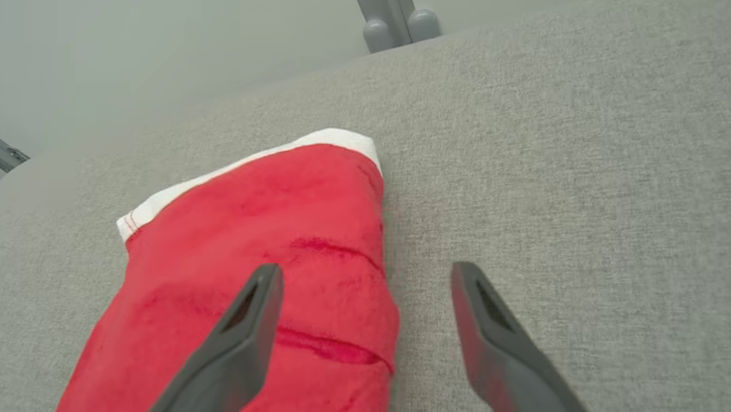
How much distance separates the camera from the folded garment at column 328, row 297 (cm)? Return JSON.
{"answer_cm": 16.1}
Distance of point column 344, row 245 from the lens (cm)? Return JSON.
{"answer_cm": 17.1}
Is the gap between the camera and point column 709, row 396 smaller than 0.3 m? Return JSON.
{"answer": true}
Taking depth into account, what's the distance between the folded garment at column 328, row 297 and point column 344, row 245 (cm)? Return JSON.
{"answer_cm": 2.2}
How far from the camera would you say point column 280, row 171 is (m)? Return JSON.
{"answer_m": 0.209}
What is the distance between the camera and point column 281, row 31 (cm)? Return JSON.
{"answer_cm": 67.7}
